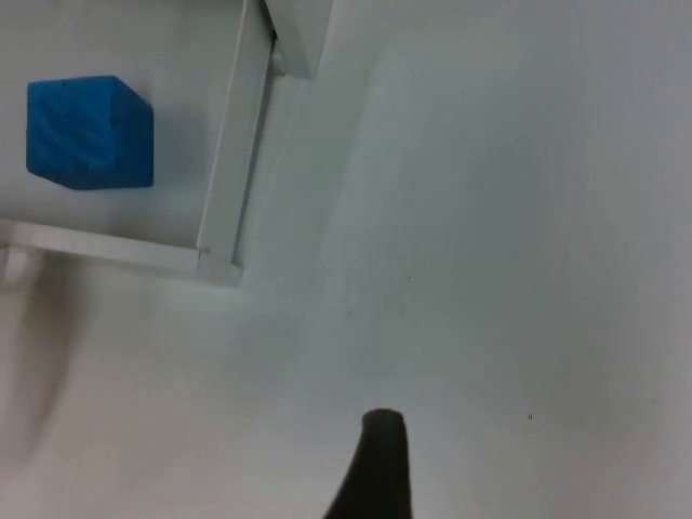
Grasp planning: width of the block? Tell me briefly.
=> 6.8 centimeters or so.
